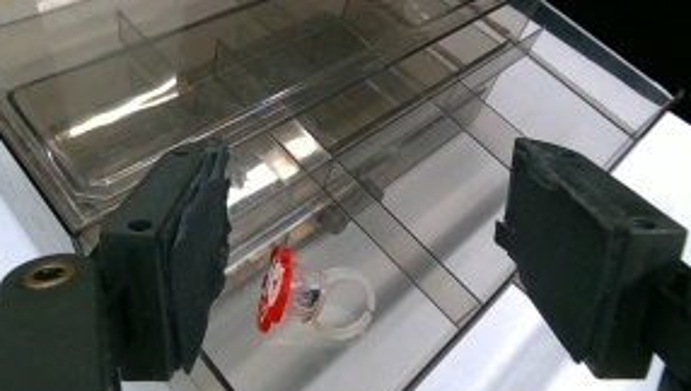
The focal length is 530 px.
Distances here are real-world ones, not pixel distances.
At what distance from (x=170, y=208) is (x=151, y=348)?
0.02 metres

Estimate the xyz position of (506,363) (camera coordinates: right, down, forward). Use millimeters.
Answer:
(72, 75, 240)

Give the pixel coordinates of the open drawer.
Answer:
[496, 138]

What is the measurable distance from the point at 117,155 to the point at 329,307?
7.7cm

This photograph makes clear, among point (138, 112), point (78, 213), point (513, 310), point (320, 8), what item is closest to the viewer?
point (78, 213)

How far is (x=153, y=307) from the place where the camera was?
0.08m

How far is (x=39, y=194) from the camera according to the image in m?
0.12

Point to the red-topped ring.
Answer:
[310, 293]

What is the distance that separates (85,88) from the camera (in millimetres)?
154

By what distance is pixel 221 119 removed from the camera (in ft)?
0.51

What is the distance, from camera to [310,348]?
0.23 meters

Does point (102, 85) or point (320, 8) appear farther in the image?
point (320, 8)

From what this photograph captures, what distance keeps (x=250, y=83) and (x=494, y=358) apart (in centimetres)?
16.3

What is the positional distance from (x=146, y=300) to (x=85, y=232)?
5.6 cm

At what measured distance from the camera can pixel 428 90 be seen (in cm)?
21.0

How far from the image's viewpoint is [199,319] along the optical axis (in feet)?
0.30

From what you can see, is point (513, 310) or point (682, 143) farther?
point (682, 143)

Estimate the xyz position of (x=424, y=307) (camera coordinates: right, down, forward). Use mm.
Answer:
(37, 52, 248)

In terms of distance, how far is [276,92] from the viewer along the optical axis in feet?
0.55
